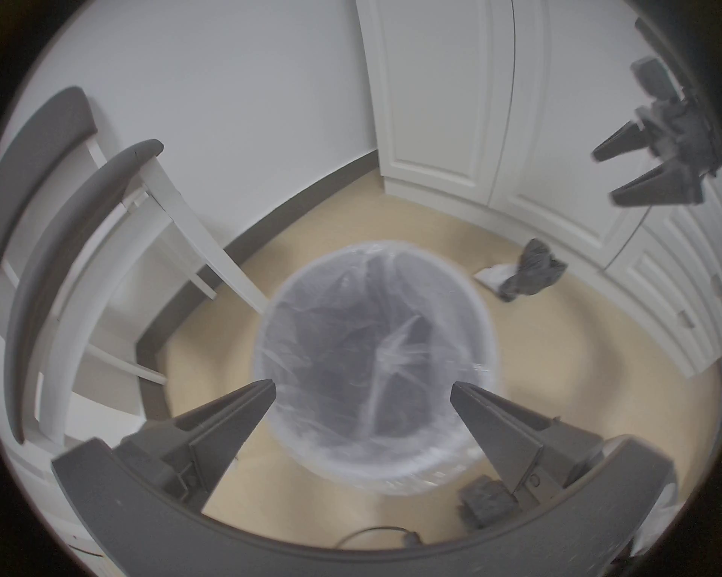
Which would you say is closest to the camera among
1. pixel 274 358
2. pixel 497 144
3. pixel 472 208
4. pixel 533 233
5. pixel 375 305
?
pixel 274 358

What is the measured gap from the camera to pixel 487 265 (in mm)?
476

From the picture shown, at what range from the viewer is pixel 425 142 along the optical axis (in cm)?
47.1

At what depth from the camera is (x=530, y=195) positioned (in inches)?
14.70

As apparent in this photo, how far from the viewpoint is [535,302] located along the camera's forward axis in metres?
0.39

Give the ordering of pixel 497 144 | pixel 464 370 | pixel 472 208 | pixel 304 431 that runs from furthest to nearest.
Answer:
1. pixel 472 208
2. pixel 497 144
3. pixel 464 370
4. pixel 304 431

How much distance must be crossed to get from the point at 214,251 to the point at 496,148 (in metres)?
0.62

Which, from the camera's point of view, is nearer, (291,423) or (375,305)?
(291,423)

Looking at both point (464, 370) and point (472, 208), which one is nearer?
point (464, 370)

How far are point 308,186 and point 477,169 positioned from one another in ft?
1.95

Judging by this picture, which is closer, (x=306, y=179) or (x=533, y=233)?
(x=533, y=233)

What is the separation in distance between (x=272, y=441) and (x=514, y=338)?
0.56 metres

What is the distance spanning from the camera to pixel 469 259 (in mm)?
498

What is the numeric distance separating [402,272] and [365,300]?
5.6 cm

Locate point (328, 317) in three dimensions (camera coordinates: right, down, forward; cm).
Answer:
(-3.9, 3.5, 23.4)

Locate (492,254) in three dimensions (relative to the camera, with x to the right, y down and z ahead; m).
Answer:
(0.384, -0.102, 0.496)

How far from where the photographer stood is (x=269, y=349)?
0.18 metres

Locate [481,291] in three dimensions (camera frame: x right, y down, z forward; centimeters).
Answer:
(30.1, 0.5, 43.7)

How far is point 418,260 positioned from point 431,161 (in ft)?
1.61

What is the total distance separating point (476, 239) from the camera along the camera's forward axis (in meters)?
0.54

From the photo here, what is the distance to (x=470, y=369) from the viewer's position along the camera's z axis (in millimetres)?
151

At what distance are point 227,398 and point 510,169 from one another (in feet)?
2.08

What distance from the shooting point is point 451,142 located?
1.377 feet
